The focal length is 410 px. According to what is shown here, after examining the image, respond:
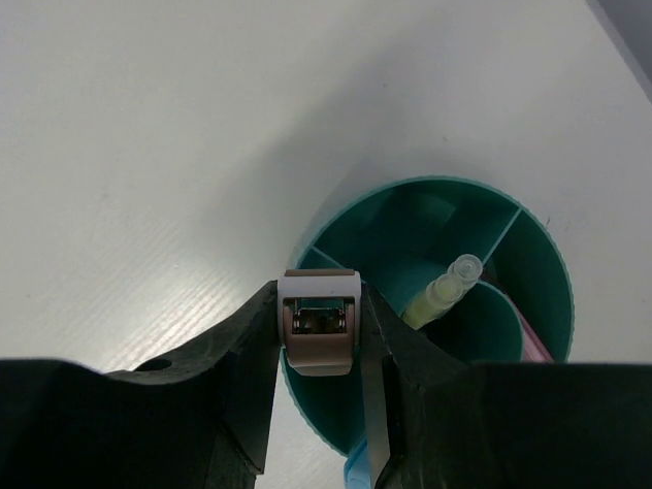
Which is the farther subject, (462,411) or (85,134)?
(85,134)

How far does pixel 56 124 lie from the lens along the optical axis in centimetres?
25.1

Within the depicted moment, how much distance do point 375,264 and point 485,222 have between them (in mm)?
82

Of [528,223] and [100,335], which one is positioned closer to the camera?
[528,223]

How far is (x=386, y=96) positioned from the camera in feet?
0.901

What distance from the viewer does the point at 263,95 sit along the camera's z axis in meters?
0.265

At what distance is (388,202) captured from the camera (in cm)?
27.5

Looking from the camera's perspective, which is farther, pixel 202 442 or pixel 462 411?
pixel 202 442

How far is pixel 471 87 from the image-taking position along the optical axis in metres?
0.281

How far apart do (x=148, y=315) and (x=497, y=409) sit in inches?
10.73

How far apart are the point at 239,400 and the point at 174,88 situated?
22.8 centimetres

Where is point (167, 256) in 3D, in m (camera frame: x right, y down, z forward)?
(-0.104, 0.008, 0.267)

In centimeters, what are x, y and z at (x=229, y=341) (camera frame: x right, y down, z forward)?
(-2.1, 2.2, 9.1)

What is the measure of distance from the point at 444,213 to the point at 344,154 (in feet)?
0.260

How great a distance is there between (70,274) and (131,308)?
43 millimetres

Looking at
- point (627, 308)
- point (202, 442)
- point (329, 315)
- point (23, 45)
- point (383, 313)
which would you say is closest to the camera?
point (202, 442)

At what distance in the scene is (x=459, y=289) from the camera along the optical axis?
135 mm

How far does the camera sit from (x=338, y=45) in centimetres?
26.7

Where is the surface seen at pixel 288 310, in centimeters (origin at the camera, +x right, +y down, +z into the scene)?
(-1.3, 2.2, 13.7)

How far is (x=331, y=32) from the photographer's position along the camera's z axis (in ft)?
0.873

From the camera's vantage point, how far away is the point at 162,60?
255 mm

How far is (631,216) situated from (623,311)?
2.97 inches

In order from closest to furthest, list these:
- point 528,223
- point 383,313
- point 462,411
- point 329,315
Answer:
point 462,411, point 383,313, point 329,315, point 528,223
